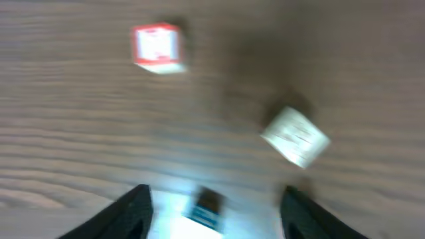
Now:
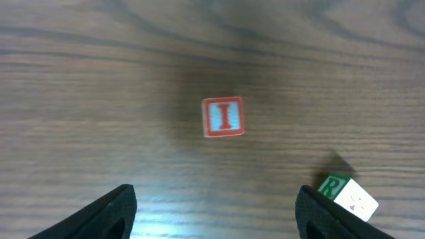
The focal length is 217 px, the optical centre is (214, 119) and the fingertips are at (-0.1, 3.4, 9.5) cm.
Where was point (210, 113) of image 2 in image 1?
[138, 41]
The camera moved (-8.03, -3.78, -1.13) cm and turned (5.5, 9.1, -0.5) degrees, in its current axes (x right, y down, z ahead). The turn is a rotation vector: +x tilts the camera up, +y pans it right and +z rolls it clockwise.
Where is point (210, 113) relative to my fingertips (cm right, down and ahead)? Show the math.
Same point in image 1: (138, 41)
Lens distortion: small
Without the rotation = (138, 41) rotated by (-5.5, -9.1, 0.5) degrees = (100, 58)
Parallax in x = 100 − 210 = -110 px
Pixels from centre = 100 − 214 = -114 px
Depth = (focal length × move right − pixels from centre × move ahead) / parallax = (217 × (-8.03) − (-114) × (-1.13)) / (-110) = (-1742.51 − 128.82) / (-110) = -1871.33 / (-110) = 17.0 cm
Right of the camera = (x − centre x) × depth / focal length = (210 − 214) × 17.0 / 217 = -0.3 cm
Down from the camera = (y − centre y) × depth / focal length = (113 − 119) × 17.0 / 217 = -0.5 cm
Offset = (right, down, depth) − fingertips = (-0.3, -0.5, 17.0) − (-0.1, 3.4, 9.5) = (-0.2, -3.9, 7.5) cm
Is that point where the fingertips would close? no
